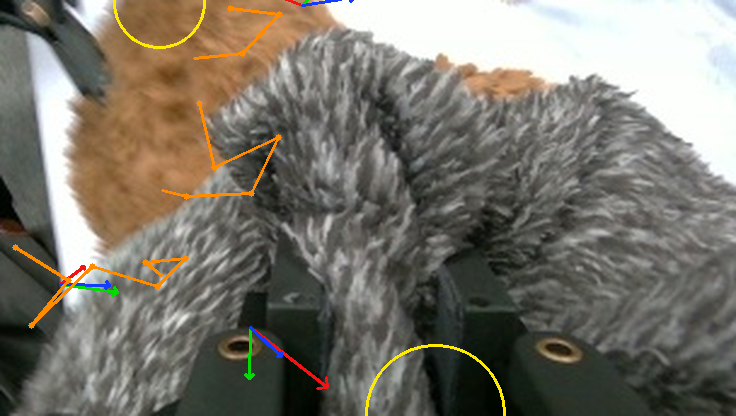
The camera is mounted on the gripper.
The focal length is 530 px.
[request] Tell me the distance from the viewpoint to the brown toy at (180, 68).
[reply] The picture puts the brown toy at (180, 68) at a depth of 15.9 cm.
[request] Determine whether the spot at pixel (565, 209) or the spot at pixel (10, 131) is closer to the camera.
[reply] Checking the spot at pixel (565, 209) against the spot at pixel (10, 131), the one with less depth is the spot at pixel (565, 209).
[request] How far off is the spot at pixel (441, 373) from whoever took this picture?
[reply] Measured from the camera, the spot at pixel (441, 373) is 8.2 cm away.
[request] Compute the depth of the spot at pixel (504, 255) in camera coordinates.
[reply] The camera sees the spot at pixel (504, 255) at a depth of 10.0 cm.
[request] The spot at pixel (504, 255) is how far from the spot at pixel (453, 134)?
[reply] Straight-line distance, the spot at pixel (453, 134) to the spot at pixel (504, 255): 2.5 cm.
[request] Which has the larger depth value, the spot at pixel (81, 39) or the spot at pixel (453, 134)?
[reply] Between the spot at pixel (81, 39) and the spot at pixel (453, 134), the greater distance from the camera belongs to the spot at pixel (81, 39).
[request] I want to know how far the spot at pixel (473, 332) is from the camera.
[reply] The range from the camera to the spot at pixel (473, 332) is 7.5 cm.
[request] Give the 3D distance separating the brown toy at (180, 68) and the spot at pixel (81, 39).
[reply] The estimated distance from the spot at pixel (81, 39) to the brown toy at (180, 68) is 4.2 cm.
